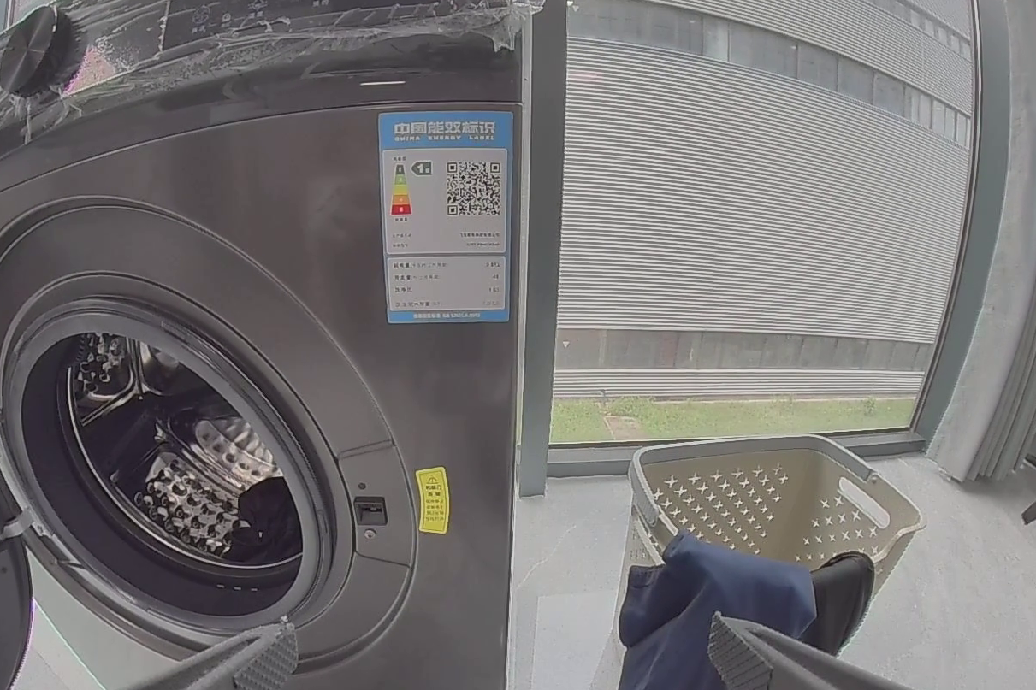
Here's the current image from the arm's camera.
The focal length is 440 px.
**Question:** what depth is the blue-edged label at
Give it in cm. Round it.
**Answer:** approximately 20 centimeters

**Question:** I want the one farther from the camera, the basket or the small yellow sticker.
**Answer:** the basket

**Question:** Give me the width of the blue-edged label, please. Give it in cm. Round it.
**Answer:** approximately 7 centimeters

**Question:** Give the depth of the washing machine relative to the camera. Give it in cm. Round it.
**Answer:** approximately 21 centimeters

